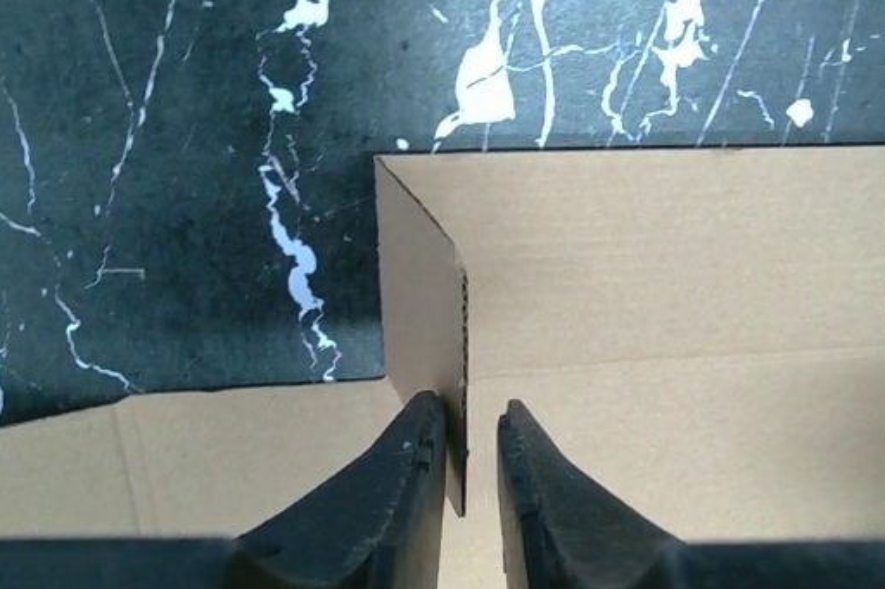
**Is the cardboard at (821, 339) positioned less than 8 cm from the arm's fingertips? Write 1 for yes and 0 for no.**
0

